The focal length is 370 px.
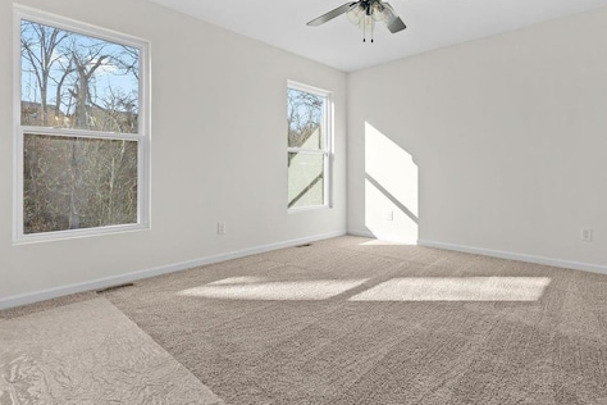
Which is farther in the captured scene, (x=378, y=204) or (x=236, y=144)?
(x=378, y=204)

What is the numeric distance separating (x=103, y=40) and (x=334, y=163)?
10.6 ft

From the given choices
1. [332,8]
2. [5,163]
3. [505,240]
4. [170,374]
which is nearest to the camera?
[170,374]

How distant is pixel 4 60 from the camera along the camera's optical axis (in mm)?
2793

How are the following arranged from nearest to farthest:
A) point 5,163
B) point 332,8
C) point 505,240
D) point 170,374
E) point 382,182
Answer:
1. point 170,374
2. point 5,163
3. point 332,8
4. point 505,240
5. point 382,182

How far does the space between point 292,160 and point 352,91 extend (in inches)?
60.4

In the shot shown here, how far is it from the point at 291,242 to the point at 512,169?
284 centimetres

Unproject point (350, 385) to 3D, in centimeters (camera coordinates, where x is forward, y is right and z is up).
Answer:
(177, 23, -84)

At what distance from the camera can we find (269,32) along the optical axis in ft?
13.4

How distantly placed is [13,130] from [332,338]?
8.97 feet

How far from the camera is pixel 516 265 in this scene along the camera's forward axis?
3.73m

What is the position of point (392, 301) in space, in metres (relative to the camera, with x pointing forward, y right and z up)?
(2.83, 0.69, -0.75)

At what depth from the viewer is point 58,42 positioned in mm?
3080

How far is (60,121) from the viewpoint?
313cm

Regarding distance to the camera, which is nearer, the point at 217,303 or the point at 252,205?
the point at 217,303

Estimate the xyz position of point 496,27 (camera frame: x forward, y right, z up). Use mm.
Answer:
(3697, 2109, 1911)

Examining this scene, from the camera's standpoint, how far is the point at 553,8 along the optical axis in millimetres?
3215

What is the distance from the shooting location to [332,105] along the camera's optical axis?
5430 millimetres

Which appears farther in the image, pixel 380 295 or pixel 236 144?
pixel 236 144

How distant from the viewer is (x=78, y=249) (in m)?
3.23

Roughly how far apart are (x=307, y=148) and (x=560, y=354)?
388 centimetres

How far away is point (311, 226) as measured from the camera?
5.23 meters

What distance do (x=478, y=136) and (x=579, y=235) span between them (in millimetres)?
1479
